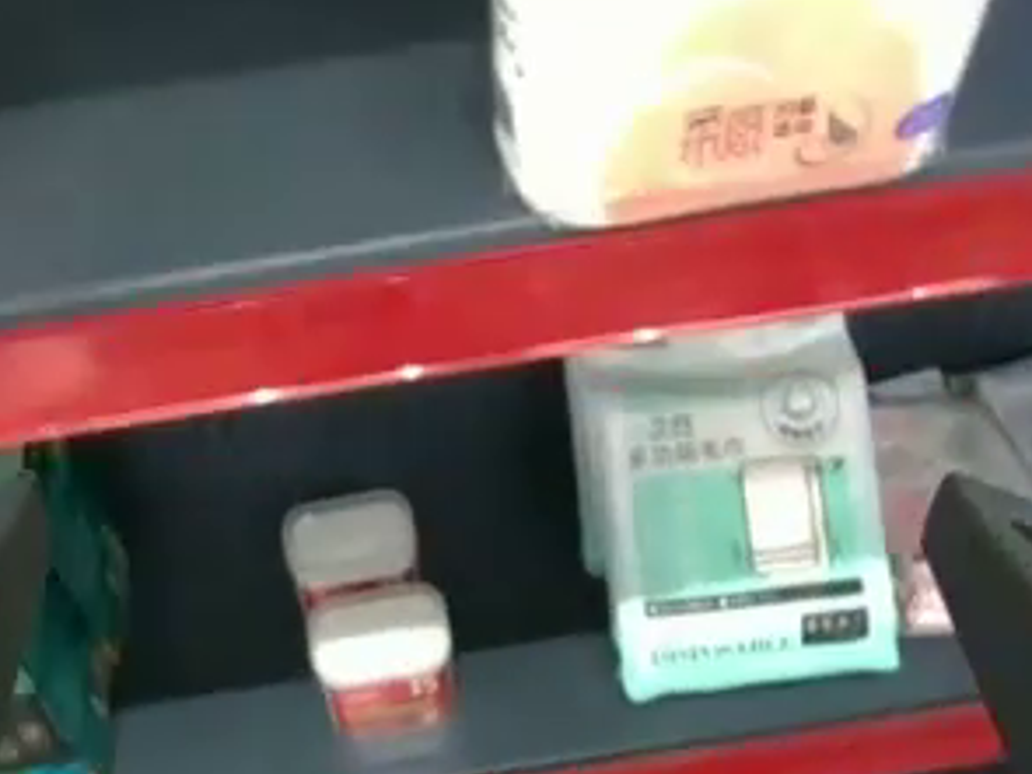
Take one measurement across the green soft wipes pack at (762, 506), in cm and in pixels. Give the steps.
True span ≈ 17.7 cm
Edge pixels: (596, 528), (877, 491)
Span in the image = √((877 - 596)² + (528 - 491)²) = 283 px
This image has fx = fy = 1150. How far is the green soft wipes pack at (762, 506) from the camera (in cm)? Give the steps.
Distance = focal length · true span / span in the image = 1150 · 17.7 / 283 = 71.9 cm
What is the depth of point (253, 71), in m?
0.47
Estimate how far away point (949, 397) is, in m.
0.80
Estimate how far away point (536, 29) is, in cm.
34.7
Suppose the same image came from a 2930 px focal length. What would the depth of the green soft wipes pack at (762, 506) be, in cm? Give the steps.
Distance = focal length · true span / span in the image = 2930 · 17.7 / 283 = 183.3 cm
